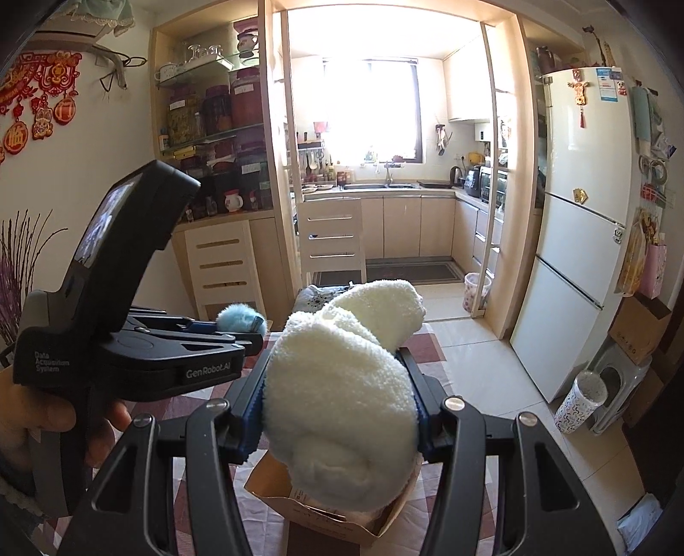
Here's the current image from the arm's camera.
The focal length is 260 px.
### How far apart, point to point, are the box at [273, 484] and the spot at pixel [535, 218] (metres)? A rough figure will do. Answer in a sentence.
The direct distance between the box at [273, 484] and the spot at pixel [535, 218] works out to 1.7 meters.

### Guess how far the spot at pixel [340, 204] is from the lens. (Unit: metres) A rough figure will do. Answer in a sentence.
Along the camera's viewing axis, the spot at pixel [340, 204] is 1.3 meters out.

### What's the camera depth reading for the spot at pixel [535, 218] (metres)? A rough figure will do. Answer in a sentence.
The camera is separated from the spot at pixel [535, 218] by 1.2 meters.

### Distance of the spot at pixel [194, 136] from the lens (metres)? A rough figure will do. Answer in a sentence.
The camera sees the spot at pixel [194, 136] at a depth of 1.1 meters.

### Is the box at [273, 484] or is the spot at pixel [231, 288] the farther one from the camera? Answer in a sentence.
Of the box at [273, 484] and the spot at pixel [231, 288], the more distant from the viewpoint is the spot at pixel [231, 288].

